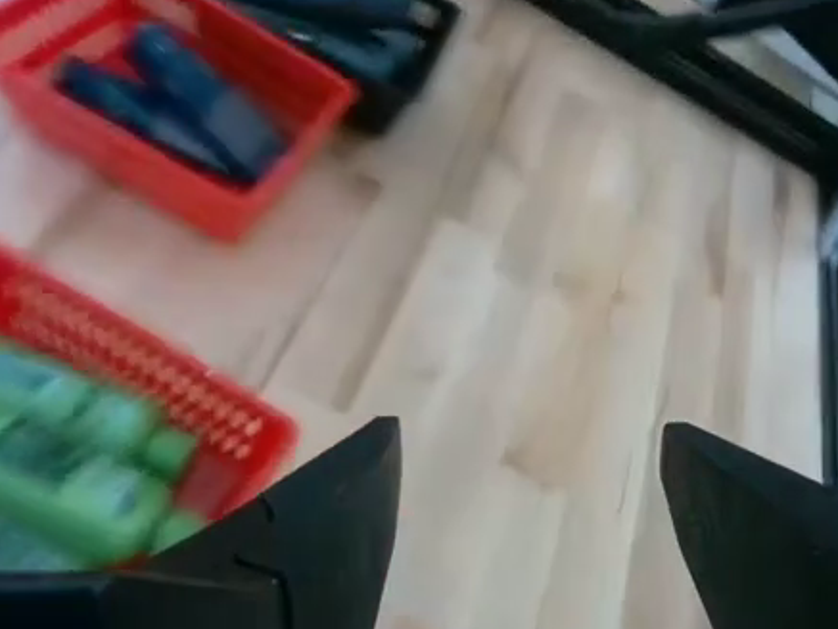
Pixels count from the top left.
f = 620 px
Question: By how much should the gripper move forward to bring its tips level with the bottle basket seen at <146, 361> (millimetres)? Leave out the unit.
Answer: 138

Question: How much do the fingers need to go left or right to get in line with the bottle basket seen at <146, 361> (millimetres)? Leave out the unit. Count right as positive.
Answer: -146

